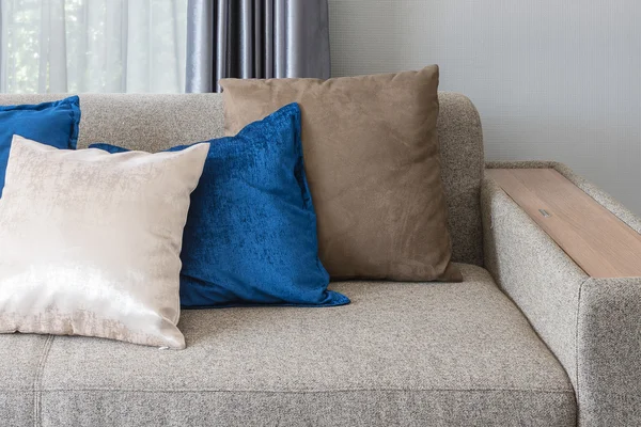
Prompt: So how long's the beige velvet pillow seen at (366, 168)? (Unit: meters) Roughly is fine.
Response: That's around 0.5 m.

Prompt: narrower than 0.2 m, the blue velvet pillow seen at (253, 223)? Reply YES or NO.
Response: NO

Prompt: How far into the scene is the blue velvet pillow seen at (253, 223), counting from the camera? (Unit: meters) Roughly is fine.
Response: Its depth is about 2.6 m.

